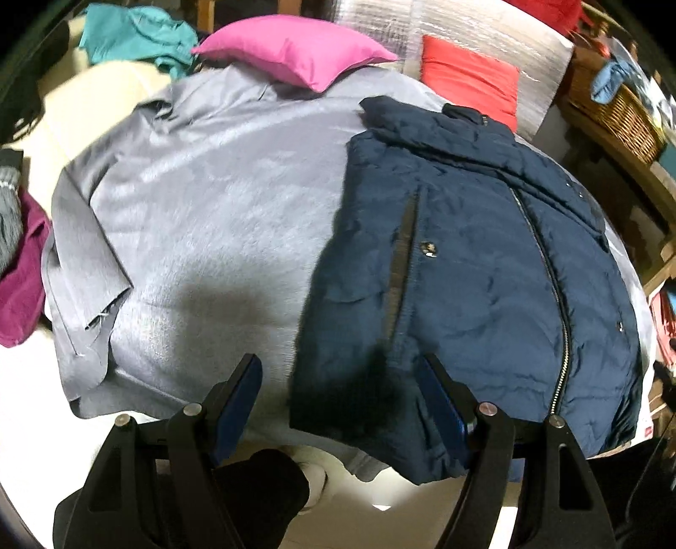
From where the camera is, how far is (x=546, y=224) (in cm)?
25.1

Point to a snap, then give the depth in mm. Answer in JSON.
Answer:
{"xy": [427, 248], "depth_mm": 189}

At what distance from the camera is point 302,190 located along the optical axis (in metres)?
0.245

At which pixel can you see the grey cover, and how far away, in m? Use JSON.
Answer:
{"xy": [203, 220], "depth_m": 0.218}

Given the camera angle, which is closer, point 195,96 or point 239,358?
point 239,358

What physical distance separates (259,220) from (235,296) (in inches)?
3.06

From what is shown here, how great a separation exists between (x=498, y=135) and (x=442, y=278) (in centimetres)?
32.9

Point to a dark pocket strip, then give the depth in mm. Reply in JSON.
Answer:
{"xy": [402, 253], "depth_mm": 188}

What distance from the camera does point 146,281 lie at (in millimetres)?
183

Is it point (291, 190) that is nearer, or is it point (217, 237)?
point (217, 237)

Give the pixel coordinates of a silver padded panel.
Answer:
(464, 25)

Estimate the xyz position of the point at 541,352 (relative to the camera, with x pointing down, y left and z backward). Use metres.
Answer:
(0.051, -0.163, -0.156)

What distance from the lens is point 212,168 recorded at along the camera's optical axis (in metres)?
0.265

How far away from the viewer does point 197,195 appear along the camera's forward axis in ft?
0.777

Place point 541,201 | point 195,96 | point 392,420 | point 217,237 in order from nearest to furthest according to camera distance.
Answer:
point 392,420
point 217,237
point 541,201
point 195,96

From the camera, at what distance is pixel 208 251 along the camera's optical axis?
20.1 cm

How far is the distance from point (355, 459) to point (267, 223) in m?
0.247

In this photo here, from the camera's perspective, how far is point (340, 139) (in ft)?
1.051

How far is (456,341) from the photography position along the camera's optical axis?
15.4 cm

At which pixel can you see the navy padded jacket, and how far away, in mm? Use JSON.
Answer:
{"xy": [477, 270], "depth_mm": 186}

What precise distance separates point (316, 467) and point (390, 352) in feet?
1.210

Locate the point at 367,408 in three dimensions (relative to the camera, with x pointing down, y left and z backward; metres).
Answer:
(0.073, -0.018, -0.146)
